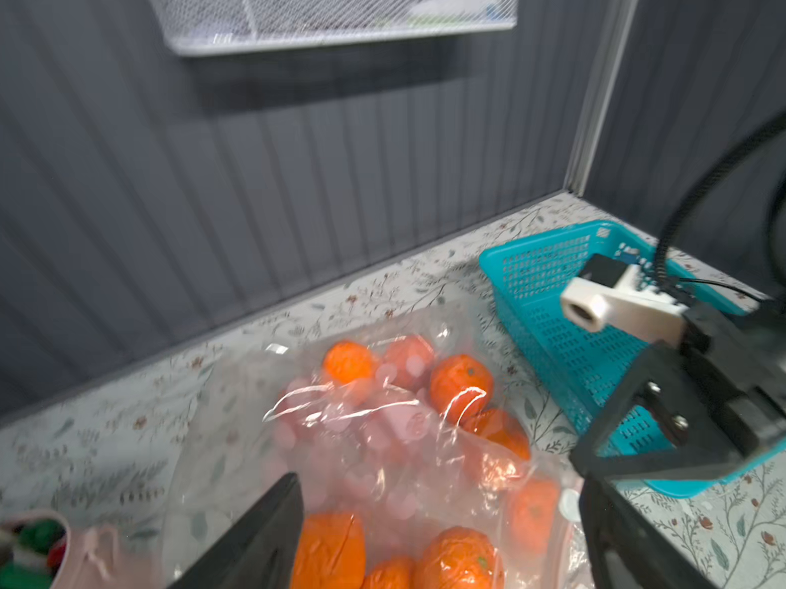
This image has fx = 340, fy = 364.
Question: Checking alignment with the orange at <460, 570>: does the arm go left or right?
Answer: Right

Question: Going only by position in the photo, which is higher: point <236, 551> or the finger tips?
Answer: The finger tips

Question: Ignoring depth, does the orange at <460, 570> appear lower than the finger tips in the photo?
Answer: Yes

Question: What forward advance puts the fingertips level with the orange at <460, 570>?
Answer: About 6.0 cm

